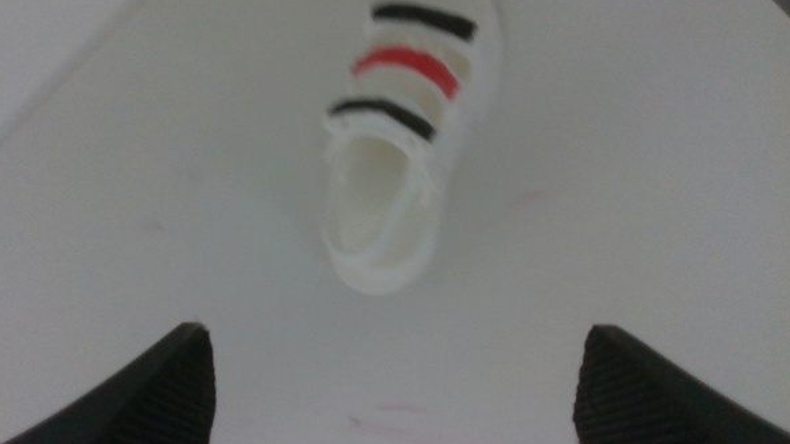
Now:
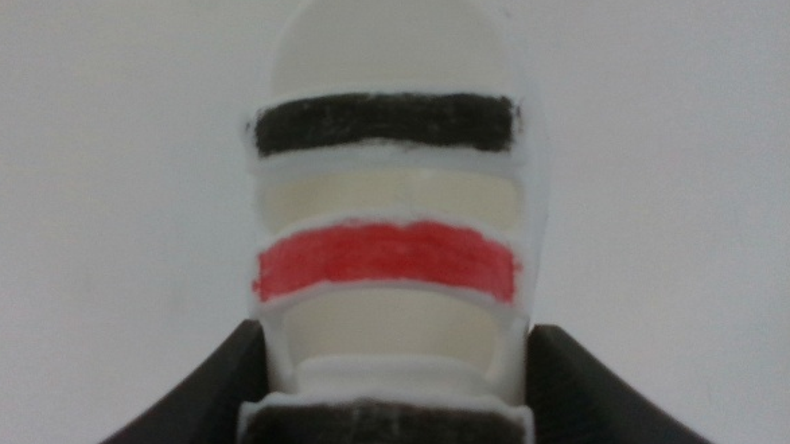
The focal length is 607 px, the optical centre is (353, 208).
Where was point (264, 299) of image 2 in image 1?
moved
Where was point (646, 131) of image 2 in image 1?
[480, 420]
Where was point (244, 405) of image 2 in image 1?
on the gripper
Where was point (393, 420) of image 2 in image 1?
moved
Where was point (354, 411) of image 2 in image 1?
moved
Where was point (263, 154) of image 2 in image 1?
moved
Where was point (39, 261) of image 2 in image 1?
[8, 410]
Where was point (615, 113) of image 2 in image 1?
[457, 398]
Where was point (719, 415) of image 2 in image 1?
out of view
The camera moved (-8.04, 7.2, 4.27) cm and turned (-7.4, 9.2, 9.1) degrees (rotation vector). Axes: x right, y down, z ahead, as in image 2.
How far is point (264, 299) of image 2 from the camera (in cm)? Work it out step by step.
Match in image 1: it moved, so can't triangulate
Estimated depth: about 9.3 cm
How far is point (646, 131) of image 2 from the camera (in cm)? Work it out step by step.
Match in image 1: (480, 420)
Lens distortion: small
Corrected for the turn = (480, 420) rotated by (7.4, -9.2, -9.1) degrees = (402, 318)
Shift in x = 402 - 646 = -244 px
Pixels from centre = 402 - 353 = 49 px
Depth = (focal length * move right - pixels from centre * move ahead) / shift = (607 * (-8.04) - 49 * 4.27) / (-244) = (-4880.28 - 209.23) / (-244) = -5089.51 / (-244) = 20.9 cm
